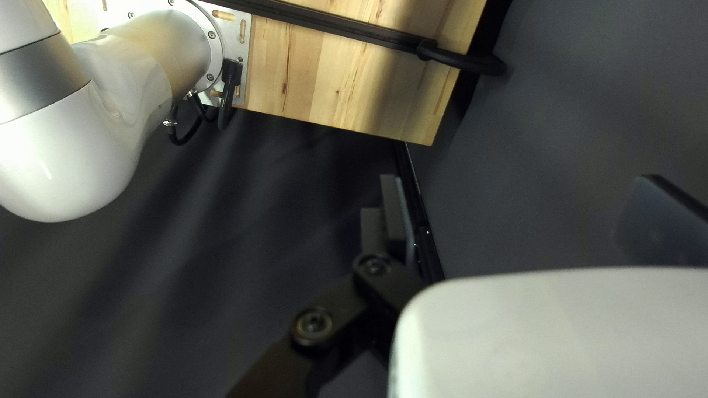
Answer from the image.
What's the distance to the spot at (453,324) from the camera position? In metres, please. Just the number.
0.070

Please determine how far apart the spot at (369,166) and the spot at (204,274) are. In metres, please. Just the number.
0.417

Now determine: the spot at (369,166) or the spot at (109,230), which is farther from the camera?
spot at (369,166)

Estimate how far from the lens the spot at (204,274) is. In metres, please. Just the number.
0.610

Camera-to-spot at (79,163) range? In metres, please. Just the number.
0.273

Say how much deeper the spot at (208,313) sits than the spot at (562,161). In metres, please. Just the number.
0.116

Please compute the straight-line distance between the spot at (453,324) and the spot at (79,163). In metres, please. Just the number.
0.294

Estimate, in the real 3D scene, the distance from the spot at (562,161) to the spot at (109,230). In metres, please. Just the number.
0.666

